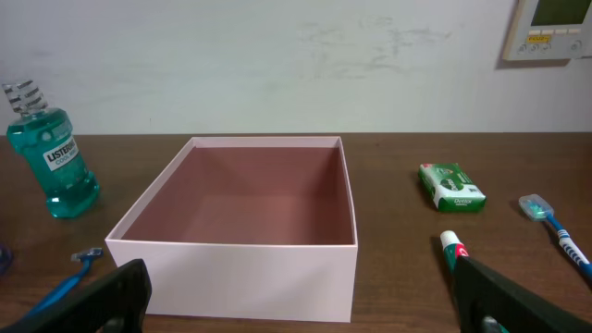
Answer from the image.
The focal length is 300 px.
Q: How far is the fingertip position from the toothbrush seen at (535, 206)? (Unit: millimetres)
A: Approx. 409mm.
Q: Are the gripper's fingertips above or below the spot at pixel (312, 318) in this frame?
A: Above.
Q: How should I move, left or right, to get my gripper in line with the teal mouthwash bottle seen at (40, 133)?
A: Left.
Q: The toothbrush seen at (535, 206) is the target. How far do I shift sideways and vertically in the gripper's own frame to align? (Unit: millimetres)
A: Right 300mm, down 130mm.
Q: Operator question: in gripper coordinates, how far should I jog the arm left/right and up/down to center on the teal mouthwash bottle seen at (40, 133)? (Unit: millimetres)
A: Left 304mm, down 42mm.
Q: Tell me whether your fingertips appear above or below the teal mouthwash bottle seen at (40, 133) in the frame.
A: Below.
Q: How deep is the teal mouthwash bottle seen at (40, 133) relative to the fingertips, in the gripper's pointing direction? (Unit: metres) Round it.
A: Approx. 0.26m.
